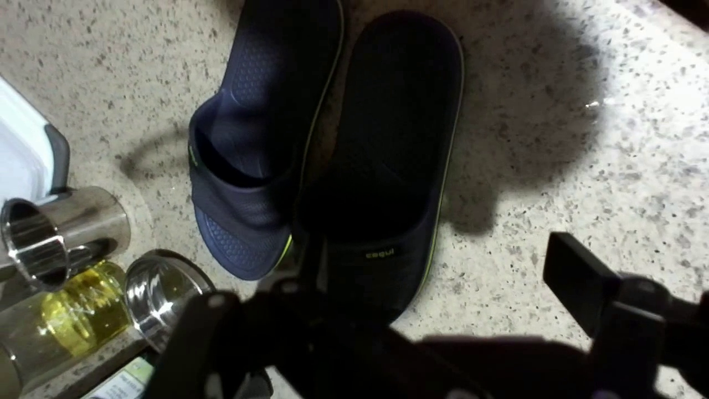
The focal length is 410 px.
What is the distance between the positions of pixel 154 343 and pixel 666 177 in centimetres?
53.4

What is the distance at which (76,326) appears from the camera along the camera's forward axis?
17.72 inches

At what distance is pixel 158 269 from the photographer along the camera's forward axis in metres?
0.47

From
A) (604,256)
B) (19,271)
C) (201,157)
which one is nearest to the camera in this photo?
(604,256)

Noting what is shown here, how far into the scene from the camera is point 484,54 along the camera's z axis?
289mm

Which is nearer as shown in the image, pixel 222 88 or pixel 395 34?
pixel 395 34

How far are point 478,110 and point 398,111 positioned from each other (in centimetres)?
6.1

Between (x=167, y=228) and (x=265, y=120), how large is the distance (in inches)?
8.13

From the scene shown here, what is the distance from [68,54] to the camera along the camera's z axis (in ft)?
1.44

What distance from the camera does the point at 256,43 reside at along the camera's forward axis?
330 millimetres

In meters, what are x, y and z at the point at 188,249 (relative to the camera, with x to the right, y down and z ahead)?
(-0.193, 0.056, 0.462)

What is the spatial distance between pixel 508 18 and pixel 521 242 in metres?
0.16

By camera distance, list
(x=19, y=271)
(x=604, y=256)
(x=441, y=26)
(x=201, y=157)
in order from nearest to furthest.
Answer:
(x=441, y=26) < (x=604, y=256) < (x=201, y=157) < (x=19, y=271)

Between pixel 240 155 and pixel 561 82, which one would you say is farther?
pixel 240 155

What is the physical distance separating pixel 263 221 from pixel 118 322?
264mm

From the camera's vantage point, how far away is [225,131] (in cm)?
35.8

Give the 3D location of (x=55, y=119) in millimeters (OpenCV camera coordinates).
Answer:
(-358, -95, 482)

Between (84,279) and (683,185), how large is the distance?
57.8 centimetres

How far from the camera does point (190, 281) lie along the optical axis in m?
0.46

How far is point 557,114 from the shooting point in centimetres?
28.3

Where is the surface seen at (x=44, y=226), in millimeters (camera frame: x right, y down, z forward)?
(-351, 29, 457)

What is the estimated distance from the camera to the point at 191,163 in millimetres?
362

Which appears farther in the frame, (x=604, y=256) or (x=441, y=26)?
(x=604, y=256)
